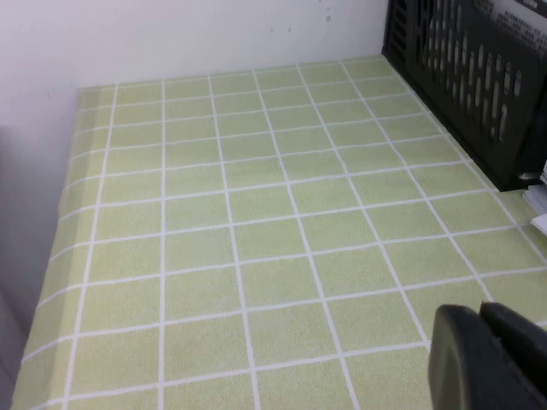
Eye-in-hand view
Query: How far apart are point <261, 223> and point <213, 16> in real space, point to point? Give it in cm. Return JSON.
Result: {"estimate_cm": 26.7}
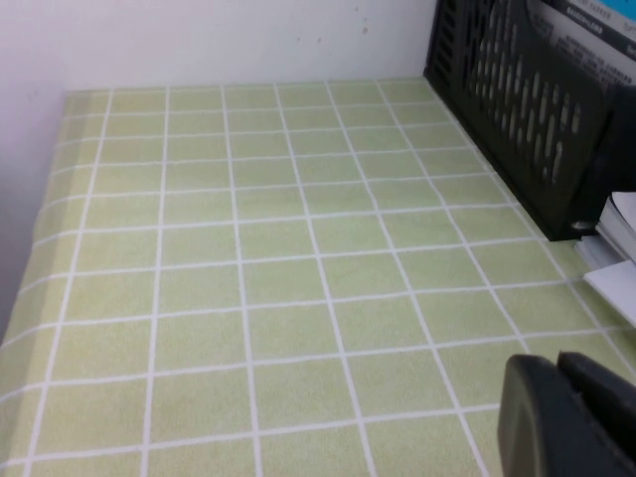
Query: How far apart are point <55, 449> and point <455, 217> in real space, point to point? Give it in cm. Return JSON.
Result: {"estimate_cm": 27.3}
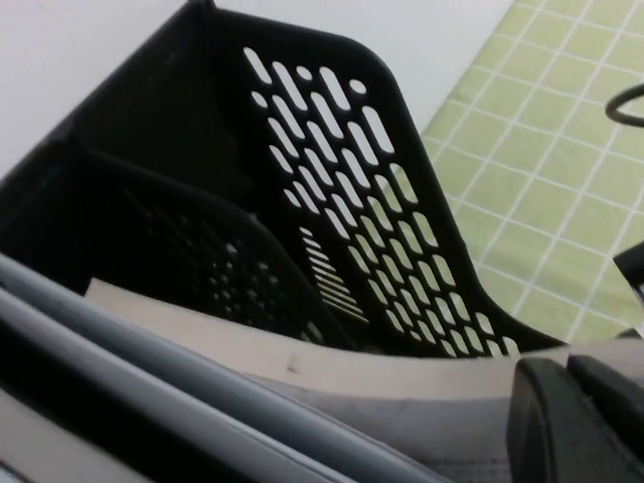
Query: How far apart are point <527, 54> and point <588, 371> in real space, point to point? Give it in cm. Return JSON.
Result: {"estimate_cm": 57.3}
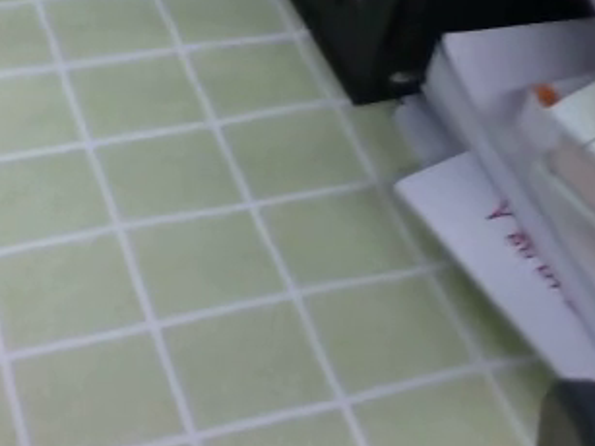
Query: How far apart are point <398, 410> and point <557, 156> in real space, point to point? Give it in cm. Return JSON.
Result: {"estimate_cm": 8.9}
